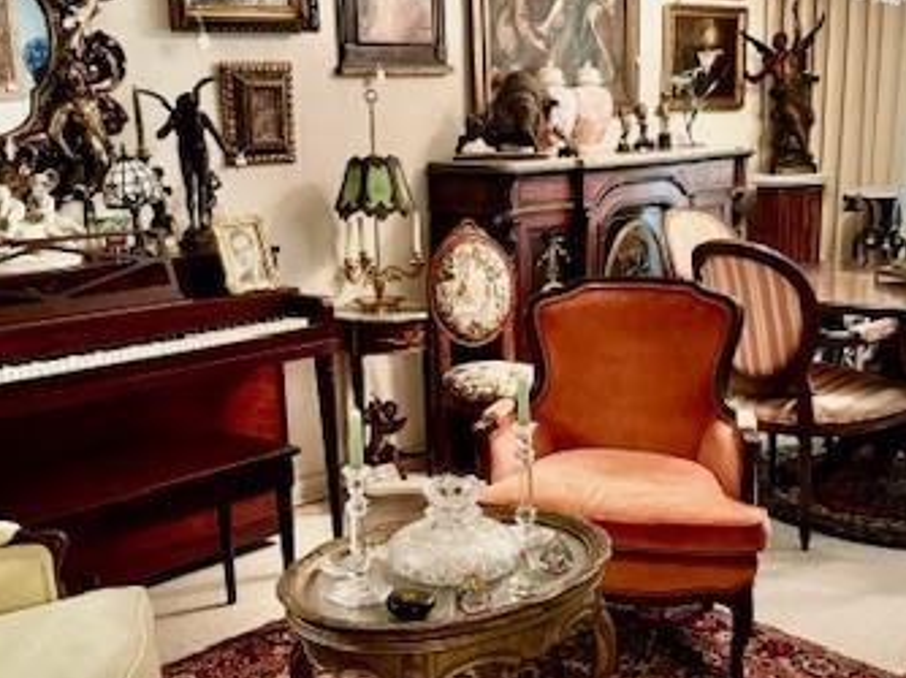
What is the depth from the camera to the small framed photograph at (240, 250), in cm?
380.9
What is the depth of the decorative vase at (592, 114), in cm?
503.9
